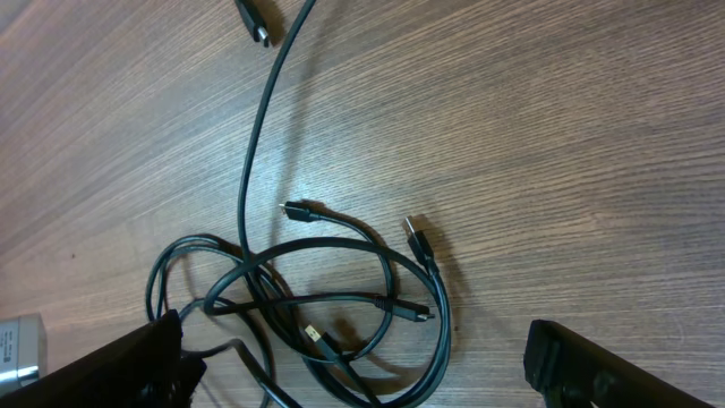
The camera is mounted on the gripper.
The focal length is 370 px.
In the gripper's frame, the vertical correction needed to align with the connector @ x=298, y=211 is 5 cm down.
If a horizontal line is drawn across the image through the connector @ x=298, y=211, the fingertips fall below it.
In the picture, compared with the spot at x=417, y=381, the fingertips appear higher.
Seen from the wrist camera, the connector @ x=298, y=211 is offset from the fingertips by 5 cm to the left.
